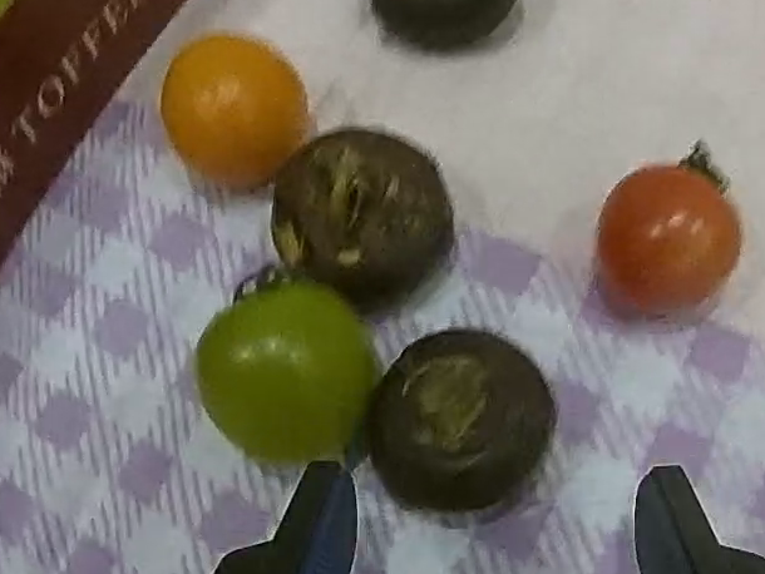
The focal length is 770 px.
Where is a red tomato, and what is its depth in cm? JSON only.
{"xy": [672, 234], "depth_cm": 15.2}
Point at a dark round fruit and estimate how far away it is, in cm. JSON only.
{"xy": [463, 416], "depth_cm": 14.2}
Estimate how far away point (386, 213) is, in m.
0.16
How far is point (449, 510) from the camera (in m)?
0.14
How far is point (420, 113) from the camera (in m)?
0.20
